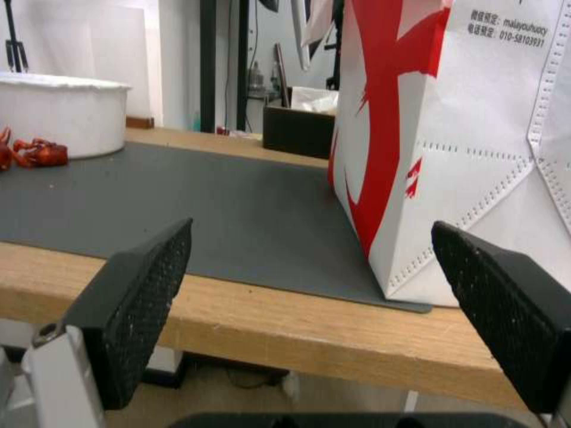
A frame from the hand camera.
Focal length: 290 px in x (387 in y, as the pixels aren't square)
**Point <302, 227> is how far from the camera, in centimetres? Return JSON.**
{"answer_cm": 32.2}

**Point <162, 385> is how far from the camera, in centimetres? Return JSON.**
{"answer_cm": 110.2}

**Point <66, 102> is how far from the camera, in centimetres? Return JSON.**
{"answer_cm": 43.8}

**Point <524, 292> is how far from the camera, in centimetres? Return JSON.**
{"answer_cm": 7.6}

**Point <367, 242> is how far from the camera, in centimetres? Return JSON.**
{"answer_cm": 25.3}

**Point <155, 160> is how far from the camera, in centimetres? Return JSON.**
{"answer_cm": 52.7}

